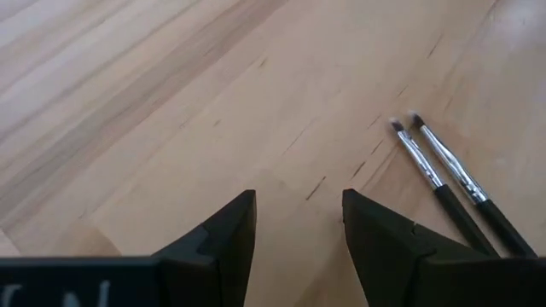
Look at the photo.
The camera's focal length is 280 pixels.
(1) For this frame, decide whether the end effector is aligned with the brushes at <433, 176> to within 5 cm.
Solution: no
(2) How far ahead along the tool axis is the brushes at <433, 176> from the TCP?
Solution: 1.6 cm
